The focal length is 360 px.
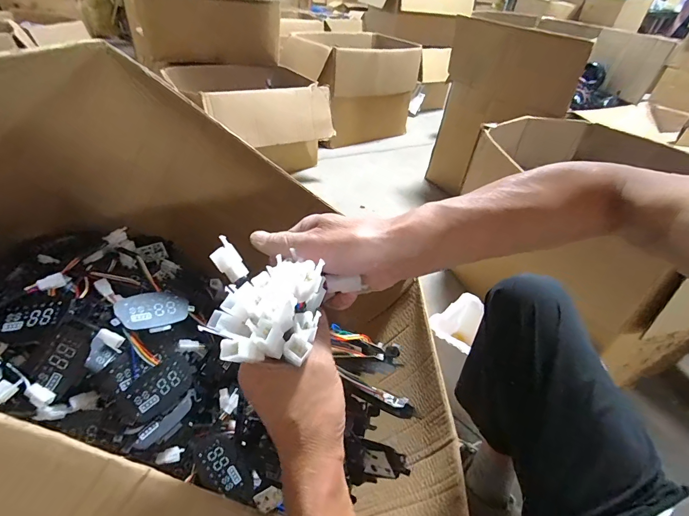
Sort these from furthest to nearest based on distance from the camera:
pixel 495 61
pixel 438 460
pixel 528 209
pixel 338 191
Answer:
pixel 338 191 > pixel 495 61 > pixel 438 460 > pixel 528 209

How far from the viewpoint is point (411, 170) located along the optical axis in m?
2.042

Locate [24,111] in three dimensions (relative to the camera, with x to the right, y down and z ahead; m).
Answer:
(-0.424, -0.194, 0.472)

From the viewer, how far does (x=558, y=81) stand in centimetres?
142.7

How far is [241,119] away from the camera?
151.3cm

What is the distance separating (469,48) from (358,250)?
4.770 feet

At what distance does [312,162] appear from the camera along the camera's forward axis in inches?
70.72

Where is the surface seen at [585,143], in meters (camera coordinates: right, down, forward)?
(0.763, -0.363, 1.129)

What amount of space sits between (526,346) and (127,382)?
1.922 ft

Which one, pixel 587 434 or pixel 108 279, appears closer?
pixel 587 434

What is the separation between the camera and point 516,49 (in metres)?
1.318

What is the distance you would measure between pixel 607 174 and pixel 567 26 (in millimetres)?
1647

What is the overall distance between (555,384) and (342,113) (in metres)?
1.856

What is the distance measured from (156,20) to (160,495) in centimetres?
203.0

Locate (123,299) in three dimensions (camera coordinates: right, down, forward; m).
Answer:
(-0.341, 0.064, 0.548)

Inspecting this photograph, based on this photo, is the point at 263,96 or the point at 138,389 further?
the point at 263,96

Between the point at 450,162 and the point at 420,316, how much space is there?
1.399 meters

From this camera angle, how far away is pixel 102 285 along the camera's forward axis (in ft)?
1.816

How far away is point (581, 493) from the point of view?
44.5 centimetres

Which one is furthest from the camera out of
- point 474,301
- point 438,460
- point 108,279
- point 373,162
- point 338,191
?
point 373,162

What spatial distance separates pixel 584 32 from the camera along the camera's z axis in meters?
1.550

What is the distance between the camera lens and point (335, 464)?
24.6cm
